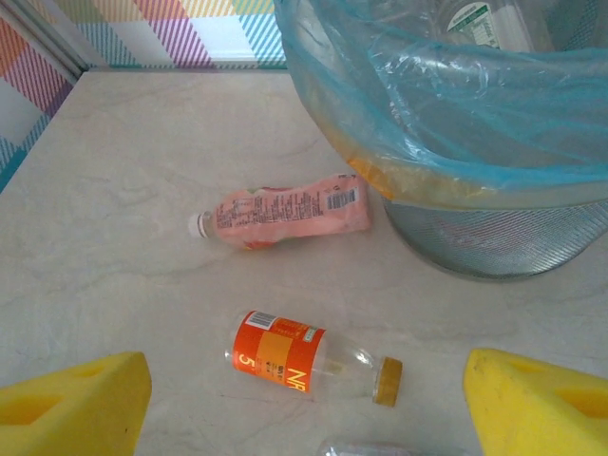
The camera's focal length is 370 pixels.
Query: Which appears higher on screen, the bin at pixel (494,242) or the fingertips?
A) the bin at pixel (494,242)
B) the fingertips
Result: A
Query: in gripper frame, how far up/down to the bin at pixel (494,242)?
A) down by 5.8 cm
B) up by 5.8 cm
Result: A
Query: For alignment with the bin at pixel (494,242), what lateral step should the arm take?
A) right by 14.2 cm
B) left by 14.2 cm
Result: A
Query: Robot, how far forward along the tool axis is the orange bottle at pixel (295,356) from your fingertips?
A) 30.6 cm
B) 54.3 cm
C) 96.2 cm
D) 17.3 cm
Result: D
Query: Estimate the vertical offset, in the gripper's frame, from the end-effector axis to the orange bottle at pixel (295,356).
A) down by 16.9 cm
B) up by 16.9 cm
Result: A
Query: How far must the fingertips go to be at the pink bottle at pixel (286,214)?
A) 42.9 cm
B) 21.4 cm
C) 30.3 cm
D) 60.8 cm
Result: C
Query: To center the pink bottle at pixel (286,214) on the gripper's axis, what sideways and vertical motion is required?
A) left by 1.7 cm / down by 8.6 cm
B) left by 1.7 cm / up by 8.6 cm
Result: A
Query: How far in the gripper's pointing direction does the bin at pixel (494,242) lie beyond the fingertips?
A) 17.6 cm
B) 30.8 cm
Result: A
